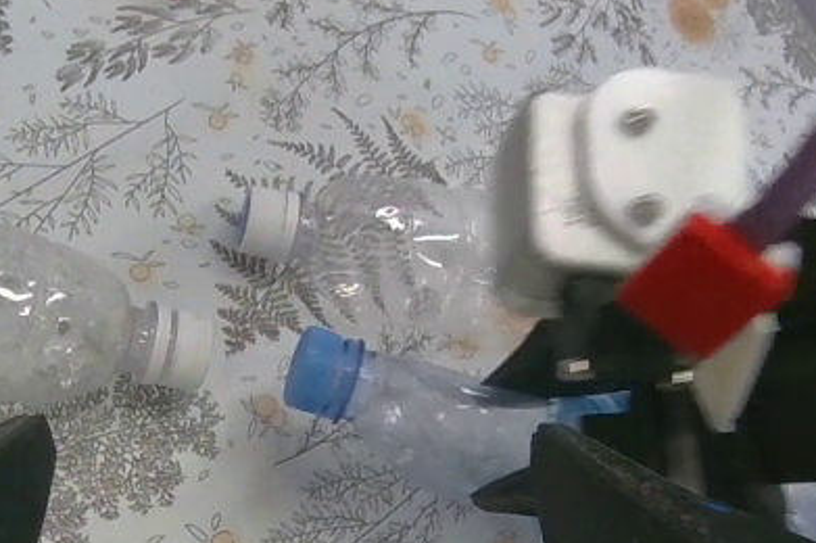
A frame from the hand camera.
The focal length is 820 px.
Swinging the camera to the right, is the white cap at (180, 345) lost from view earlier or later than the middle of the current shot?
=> Earlier.
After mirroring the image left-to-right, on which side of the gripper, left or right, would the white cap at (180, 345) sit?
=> Right.
